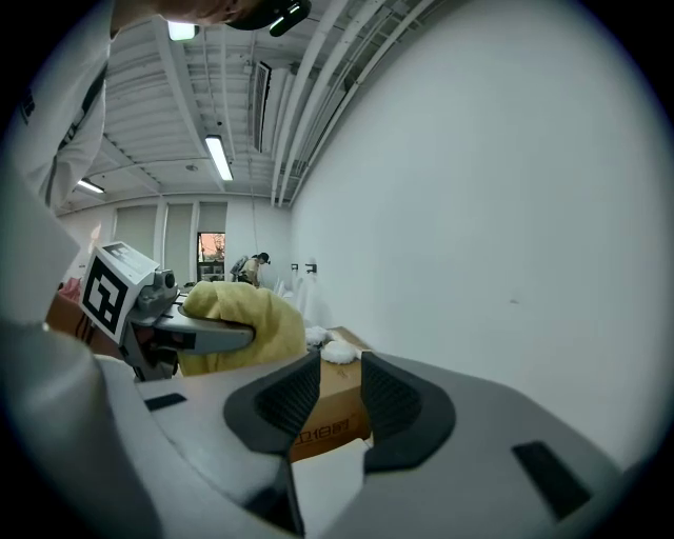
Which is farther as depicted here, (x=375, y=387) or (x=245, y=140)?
(x=245, y=140)

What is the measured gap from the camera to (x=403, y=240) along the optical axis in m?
0.674

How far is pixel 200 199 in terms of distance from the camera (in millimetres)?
2850

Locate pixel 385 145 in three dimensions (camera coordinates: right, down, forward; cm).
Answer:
(26.5, -71.8, 72.8)

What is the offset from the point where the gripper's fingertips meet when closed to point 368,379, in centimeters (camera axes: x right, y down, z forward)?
(2.7, 1.9, -1.1)

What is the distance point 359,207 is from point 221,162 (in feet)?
7.524

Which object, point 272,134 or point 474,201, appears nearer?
point 474,201

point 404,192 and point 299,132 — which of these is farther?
point 299,132

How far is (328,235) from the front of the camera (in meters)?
1.484

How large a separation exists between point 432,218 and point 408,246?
159 mm

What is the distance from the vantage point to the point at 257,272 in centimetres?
294.9

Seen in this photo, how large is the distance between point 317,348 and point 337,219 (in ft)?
3.284

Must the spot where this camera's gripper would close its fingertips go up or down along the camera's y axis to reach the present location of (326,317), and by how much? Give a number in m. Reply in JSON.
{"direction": "down", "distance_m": 0.371}

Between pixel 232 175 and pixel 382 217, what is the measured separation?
9.200 feet

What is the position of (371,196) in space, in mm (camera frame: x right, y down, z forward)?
(194, -463, 881)

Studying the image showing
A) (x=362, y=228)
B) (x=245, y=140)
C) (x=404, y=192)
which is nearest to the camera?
(x=404, y=192)

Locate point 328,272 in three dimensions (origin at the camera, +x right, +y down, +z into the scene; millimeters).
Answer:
(-99, -17, 1488)

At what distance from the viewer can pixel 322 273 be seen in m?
1.619

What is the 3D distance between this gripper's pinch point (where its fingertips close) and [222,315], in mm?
129

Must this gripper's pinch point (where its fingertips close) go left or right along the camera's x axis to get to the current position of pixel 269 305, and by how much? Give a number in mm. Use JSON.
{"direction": "left", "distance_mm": 74}

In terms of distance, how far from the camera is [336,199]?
1.321 metres

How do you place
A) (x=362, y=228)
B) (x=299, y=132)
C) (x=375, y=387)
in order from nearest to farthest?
(x=375, y=387) < (x=362, y=228) < (x=299, y=132)

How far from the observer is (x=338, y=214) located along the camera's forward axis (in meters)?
1.287

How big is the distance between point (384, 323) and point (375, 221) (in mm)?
557

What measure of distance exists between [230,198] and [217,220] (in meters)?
0.603

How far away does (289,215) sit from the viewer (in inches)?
141.00

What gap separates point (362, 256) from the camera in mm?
969
